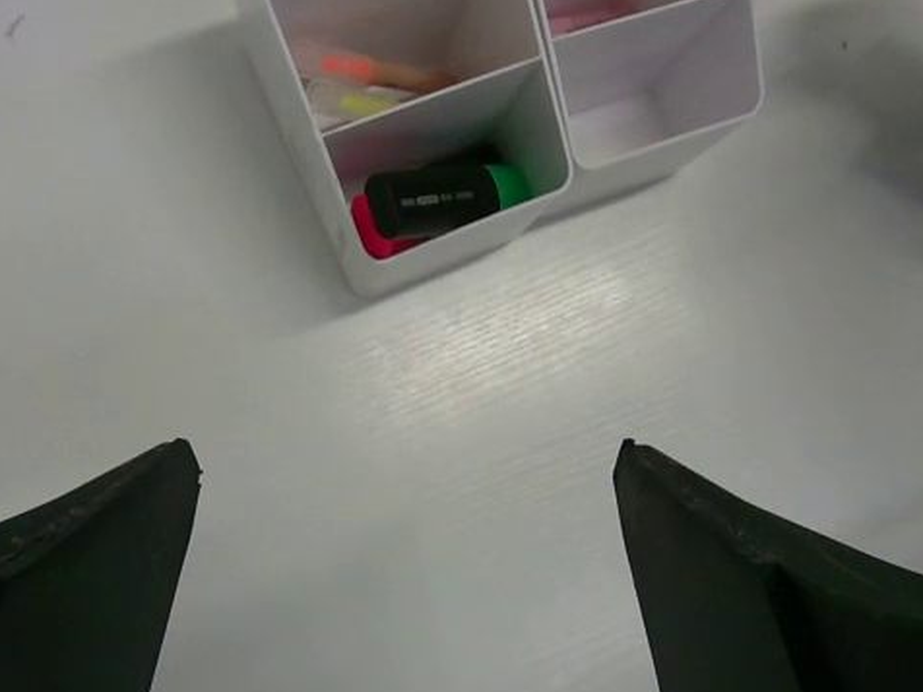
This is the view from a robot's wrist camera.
What is the separation between the fingertips and the white three-compartment plastic organiser box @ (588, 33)? (in millimetres) Answer: 219 millimeters
